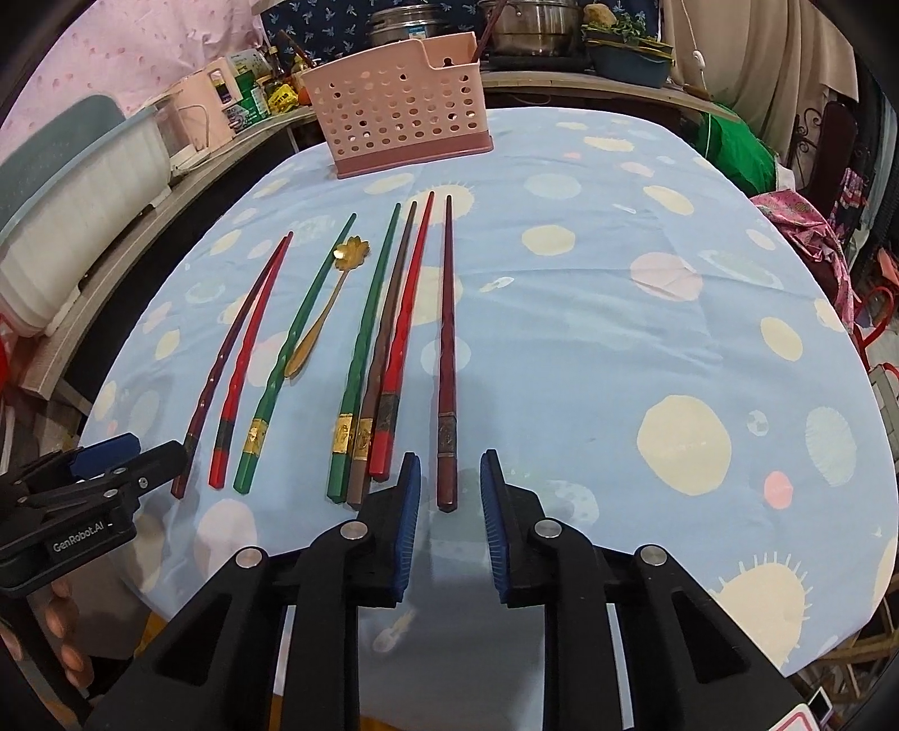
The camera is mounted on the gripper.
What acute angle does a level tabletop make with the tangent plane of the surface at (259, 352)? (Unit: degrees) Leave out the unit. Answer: 0
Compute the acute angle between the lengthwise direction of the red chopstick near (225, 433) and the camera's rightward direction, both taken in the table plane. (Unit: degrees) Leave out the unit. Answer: 74
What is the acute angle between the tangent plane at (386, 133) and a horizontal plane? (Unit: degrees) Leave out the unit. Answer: 89
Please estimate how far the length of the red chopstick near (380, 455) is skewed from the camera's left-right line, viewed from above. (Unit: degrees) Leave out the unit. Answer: 82
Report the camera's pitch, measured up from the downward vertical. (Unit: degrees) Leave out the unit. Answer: 37
